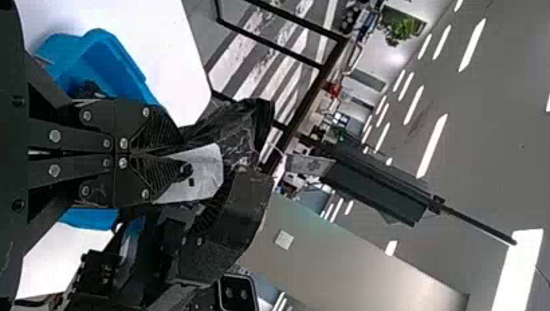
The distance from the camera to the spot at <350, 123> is 872.1 centimeters.
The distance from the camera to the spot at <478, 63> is 479.8 centimeters.
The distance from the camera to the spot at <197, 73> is 71.3 centimeters.
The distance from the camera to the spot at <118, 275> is 24.3 centimeters.
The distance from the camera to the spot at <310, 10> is 405.9 centimeters.
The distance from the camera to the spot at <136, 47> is 49.1 centimeters.
